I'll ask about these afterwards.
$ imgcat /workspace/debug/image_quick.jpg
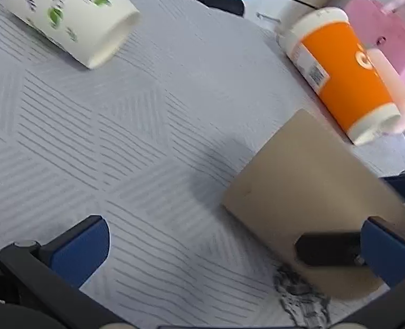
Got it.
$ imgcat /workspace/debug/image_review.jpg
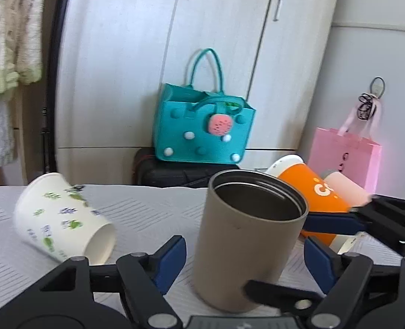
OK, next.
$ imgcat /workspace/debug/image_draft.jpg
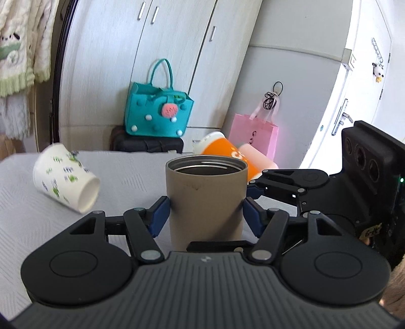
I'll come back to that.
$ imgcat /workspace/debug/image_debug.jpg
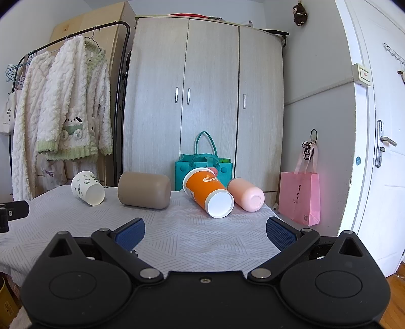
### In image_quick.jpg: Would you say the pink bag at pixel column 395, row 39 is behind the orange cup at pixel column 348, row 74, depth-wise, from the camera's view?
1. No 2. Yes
2. Yes

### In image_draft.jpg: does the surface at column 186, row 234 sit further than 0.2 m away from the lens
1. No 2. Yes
1. No

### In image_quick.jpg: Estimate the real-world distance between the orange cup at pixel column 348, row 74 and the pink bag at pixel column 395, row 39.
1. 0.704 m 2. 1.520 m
1. 0.704 m

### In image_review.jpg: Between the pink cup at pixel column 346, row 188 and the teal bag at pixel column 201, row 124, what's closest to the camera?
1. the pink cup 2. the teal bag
1. the pink cup

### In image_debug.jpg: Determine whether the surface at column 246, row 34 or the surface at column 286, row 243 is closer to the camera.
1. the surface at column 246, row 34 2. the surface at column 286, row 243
2. the surface at column 286, row 243

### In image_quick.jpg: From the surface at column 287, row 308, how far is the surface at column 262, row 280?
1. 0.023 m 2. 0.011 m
1. 0.023 m

